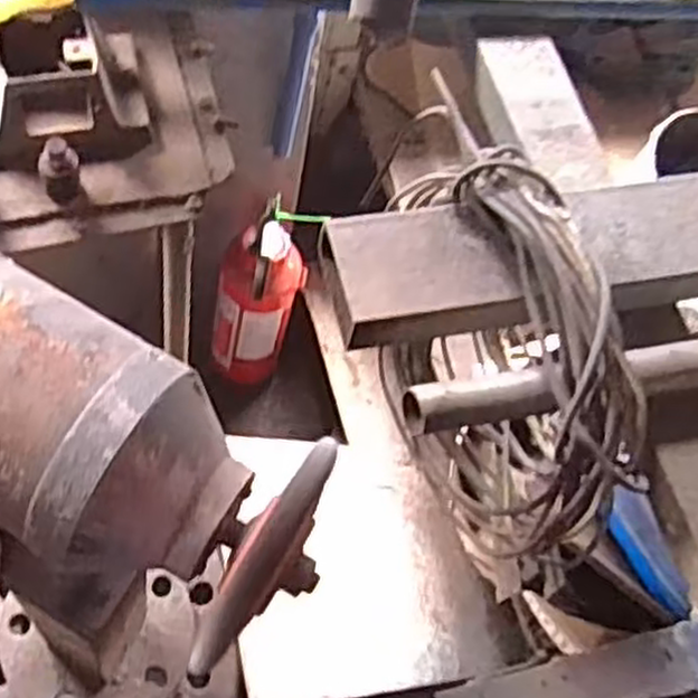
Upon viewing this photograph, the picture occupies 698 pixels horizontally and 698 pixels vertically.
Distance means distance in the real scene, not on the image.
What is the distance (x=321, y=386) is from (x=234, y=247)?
33.4 cm

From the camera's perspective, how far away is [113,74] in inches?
33.82

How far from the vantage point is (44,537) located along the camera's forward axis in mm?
400

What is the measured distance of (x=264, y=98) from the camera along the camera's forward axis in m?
1.233

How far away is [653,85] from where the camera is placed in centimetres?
165.7

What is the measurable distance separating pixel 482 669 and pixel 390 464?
0.352 meters

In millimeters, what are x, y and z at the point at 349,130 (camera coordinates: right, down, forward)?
(-9, -439, 1750)

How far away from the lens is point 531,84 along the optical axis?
2.953ft

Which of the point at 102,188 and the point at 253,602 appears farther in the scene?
the point at 102,188

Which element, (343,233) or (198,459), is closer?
(198,459)

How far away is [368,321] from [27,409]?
1.083 ft

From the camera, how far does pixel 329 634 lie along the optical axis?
127.3cm

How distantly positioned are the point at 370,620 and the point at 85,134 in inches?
34.05

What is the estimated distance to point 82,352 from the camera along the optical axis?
0.411m

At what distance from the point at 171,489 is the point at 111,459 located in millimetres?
35

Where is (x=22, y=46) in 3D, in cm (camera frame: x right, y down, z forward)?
(-32.8, -30.3, 82.6)

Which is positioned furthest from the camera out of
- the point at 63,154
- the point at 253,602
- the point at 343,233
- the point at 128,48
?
the point at 128,48

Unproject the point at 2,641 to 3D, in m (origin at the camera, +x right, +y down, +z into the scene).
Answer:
(-0.459, 0.387, 1.065)

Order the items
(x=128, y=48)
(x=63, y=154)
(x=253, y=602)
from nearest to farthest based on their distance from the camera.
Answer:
(x=253, y=602), (x=63, y=154), (x=128, y=48)

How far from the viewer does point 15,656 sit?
106.2 cm

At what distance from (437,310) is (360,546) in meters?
0.791

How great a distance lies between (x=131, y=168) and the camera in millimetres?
850
